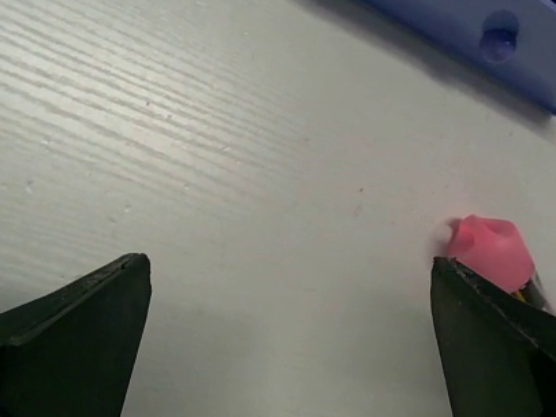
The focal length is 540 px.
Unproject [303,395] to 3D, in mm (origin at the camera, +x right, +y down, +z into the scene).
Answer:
(14, 96, 274)

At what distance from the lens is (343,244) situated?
0.284m

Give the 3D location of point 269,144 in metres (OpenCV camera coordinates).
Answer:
(-0.004, -0.031, 0.262)

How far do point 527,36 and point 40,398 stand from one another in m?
0.283

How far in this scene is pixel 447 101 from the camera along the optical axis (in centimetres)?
32.0

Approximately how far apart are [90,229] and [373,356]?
0.545 ft

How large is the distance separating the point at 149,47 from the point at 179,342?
0.129 m

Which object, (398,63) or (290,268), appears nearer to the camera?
(290,268)

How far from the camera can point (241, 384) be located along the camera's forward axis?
0.842 feet

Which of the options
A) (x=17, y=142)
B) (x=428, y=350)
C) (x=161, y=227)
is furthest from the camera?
(x=428, y=350)

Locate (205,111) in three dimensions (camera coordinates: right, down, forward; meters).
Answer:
(-0.032, -0.044, 0.245)

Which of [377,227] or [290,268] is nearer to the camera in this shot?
[290,268]

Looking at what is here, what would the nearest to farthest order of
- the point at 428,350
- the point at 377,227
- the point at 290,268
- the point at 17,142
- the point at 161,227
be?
1. the point at 17,142
2. the point at 161,227
3. the point at 290,268
4. the point at 377,227
5. the point at 428,350

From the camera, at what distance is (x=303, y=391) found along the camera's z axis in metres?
0.274

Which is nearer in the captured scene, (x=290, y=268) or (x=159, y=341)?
(x=159, y=341)

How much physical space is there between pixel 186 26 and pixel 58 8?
0.053 metres

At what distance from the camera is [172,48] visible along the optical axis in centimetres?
23.7

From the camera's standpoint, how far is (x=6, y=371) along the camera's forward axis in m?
0.082

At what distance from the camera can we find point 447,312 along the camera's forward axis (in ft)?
0.421

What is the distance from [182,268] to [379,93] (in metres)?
0.143

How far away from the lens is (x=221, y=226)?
250 mm

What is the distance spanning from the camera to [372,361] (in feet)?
0.969

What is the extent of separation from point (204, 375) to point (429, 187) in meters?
0.166
